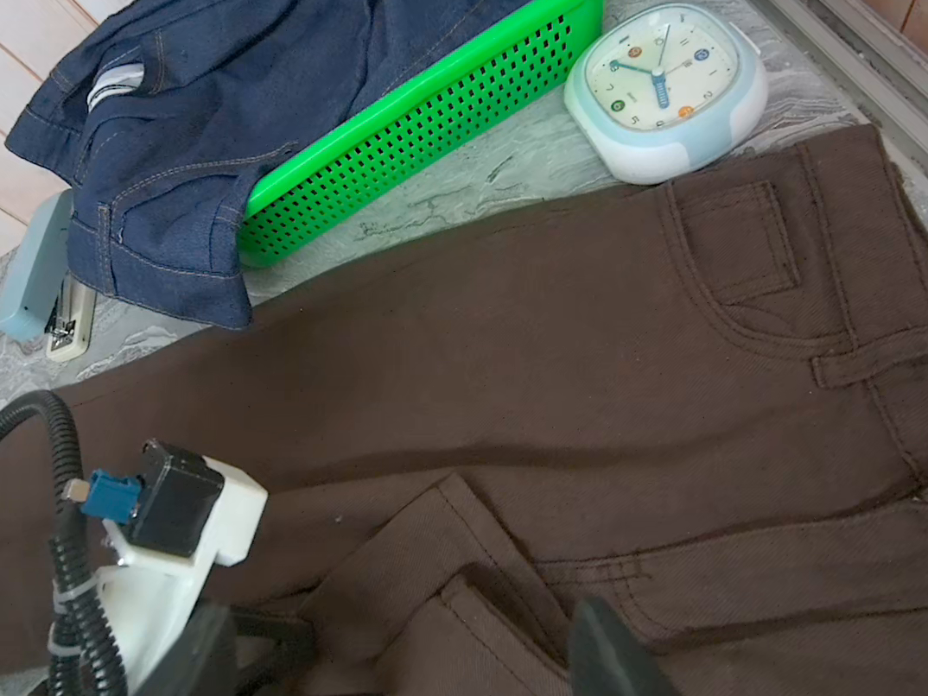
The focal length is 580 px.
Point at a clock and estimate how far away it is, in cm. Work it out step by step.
Pixel: (664, 91)
Edges: (623, 22), (716, 158)
Apparent span = sqrt((716 - 623)^2 + (158 - 22)^2) = 165 px
Actual span: about 9.8 cm
Distance from the camera = focal length * actual span / apparent span = 580 * 9.8 / 165 = 34.4 cm
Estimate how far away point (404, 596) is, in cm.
29.5
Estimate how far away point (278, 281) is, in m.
0.444
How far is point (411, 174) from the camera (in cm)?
41.0
